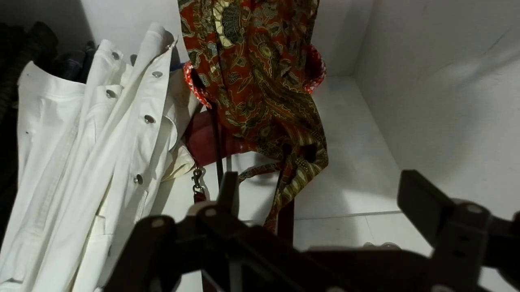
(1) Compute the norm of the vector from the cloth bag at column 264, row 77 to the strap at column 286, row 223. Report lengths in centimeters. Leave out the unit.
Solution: 25.7
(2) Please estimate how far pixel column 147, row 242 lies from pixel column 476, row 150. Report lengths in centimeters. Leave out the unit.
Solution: 49.3
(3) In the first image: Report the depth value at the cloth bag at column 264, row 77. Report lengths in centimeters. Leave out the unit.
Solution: 53.0
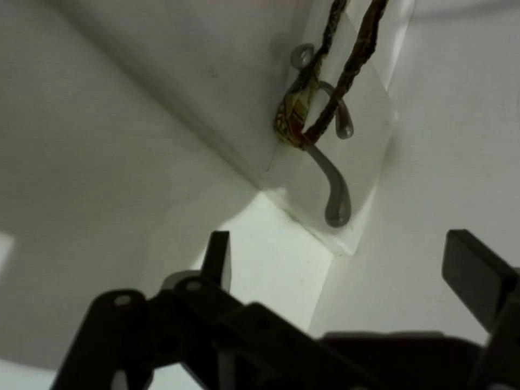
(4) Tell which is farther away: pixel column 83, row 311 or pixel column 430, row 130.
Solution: pixel column 430, row 130
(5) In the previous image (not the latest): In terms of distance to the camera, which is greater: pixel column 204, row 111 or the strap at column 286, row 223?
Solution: pixel column 204, row 111
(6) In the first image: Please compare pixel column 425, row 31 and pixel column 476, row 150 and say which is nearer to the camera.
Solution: pixel column 476, row 150
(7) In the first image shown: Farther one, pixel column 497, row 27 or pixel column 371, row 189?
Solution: pixel column 371, row 189
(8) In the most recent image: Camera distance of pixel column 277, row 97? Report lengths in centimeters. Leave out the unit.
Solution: 22.3
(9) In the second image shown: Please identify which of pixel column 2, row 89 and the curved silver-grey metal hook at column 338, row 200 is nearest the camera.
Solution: pixel column 2, row 89
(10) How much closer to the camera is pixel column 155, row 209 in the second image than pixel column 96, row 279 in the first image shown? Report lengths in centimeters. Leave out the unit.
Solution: 18.0
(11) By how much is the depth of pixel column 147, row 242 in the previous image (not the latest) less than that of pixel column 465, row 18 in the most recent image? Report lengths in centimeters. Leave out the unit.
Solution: 24.8
